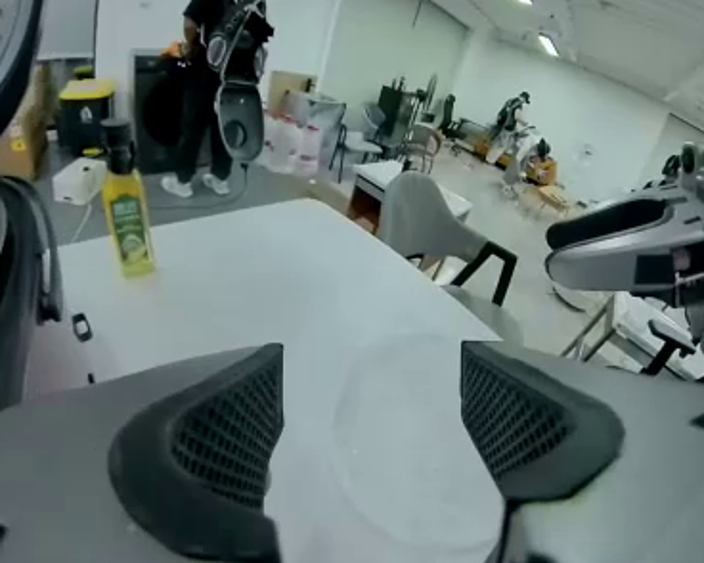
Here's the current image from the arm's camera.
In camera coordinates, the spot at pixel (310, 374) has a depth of 33 centimetres.
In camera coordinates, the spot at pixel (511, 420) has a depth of 7 centimetres.
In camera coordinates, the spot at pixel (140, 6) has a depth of 132 centimetres.
